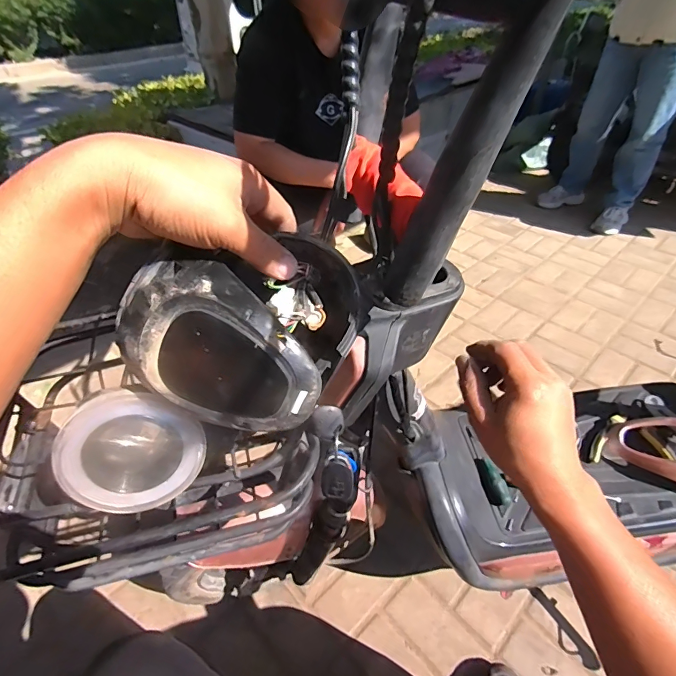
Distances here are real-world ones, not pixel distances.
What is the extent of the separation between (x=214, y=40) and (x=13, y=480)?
2224 millimetres

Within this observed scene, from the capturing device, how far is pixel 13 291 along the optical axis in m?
0.185

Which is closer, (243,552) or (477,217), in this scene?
(243,552)

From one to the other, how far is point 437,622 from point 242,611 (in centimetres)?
37.7

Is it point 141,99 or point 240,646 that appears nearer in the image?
point 240,646

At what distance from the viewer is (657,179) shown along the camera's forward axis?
200.0cm

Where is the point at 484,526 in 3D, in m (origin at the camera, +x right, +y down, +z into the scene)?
(0.216, 0.277, 0.595)

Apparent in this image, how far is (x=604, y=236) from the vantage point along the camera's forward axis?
5.758ft

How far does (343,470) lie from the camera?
379 millimetres

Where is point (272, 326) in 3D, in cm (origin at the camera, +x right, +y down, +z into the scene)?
(-3.9, -0.7, 24.3)

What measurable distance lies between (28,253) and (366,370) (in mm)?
257

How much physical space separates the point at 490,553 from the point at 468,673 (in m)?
0.301

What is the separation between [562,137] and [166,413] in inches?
92.83

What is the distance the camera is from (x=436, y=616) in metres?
0.791

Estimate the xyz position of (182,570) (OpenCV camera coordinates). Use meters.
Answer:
(-0.231, 0.346, 0.602)

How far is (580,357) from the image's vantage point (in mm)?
1272

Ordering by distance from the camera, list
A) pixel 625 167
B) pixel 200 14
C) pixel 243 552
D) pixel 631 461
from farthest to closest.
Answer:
1. pixel 200 14
2. pixel 625 167
3. pixel 631 461
4. pixel 243 552

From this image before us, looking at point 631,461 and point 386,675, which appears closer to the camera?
point 631,461

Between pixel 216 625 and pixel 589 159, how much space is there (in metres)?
2.218

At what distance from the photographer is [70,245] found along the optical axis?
203 mm

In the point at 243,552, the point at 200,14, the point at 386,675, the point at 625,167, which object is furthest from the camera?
the point at 200,14

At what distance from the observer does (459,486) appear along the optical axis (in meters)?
0.611

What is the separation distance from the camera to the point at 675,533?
0.593m
